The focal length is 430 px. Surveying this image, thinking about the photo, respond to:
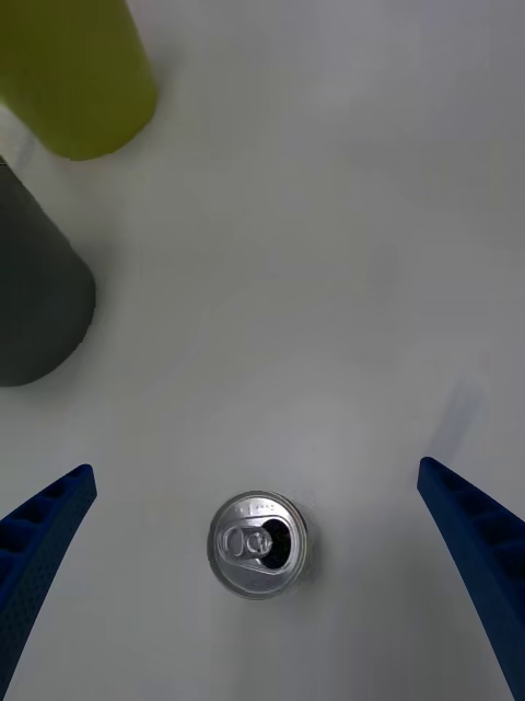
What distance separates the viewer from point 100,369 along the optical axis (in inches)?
15.63

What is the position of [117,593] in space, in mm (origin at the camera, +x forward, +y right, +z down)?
(325, -110, 183)

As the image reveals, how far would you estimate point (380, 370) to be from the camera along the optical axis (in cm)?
34.8

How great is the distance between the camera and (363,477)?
1.057 ft

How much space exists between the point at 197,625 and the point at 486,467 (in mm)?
238

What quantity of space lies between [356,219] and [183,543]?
318 millimetres

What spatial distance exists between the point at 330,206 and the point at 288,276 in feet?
0.279

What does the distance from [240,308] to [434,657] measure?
29.6 cm

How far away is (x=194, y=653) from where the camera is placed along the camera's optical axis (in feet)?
0.991

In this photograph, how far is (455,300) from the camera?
14.08 inches

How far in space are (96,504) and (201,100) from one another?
0.451m

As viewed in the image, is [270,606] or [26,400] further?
[26,400]

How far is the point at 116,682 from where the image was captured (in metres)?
0.304

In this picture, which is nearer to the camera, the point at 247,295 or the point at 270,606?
the point at 270,606

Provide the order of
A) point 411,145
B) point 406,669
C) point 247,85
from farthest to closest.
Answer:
point 247,85, point 411,145, point 406,669

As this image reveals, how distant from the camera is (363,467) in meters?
0.325

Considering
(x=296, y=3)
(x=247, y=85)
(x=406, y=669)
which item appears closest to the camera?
(x=406, y=669)

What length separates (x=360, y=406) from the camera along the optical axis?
13.42 inches

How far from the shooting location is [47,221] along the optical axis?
14.31 inches

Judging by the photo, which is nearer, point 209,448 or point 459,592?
point 459,592

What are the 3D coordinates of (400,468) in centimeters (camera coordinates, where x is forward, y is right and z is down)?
(32.0, 10.4, 8.6)

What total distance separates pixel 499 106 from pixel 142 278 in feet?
1.280

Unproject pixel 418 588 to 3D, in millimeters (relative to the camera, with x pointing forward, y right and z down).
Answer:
(291, 107, 161)
